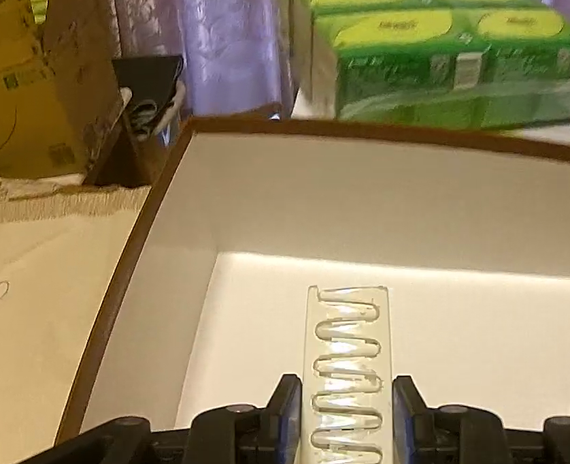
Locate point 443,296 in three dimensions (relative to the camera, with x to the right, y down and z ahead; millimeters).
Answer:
(106, 43, 329)

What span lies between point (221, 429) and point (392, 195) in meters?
0.23

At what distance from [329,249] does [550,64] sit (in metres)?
0.27

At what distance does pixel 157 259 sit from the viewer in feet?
0.82

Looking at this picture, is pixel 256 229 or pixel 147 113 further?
pixel 147 113

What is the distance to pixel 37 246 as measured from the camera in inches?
30.44

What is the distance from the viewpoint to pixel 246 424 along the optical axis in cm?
10.5

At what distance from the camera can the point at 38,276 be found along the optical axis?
2.393 ft

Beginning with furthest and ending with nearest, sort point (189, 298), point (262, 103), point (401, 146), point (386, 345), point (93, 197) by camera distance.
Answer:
point (262, 103) → point (93, 197) → point (189, 298) → point (401, 146) → point (386, 345)

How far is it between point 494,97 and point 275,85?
4.095ft

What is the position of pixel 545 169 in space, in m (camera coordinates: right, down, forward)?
(0.150, -0.038, 0.267)

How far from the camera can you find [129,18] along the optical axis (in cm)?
146.7

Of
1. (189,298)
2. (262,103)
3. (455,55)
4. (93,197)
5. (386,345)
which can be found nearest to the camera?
(386,345)

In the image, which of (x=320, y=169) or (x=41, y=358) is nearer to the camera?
(x=320, y=169)

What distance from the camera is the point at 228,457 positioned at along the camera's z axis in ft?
0.27

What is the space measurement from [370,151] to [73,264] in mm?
602

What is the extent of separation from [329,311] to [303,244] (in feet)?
0.61

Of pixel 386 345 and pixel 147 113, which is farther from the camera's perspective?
pixel 147 113

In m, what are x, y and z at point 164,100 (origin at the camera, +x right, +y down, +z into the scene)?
(-0.340, -0.364, 1.355)

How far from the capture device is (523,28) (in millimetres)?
408

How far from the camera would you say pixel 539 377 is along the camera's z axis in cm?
28.1

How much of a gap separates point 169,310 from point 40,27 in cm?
72.0

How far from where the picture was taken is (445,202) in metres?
0.30
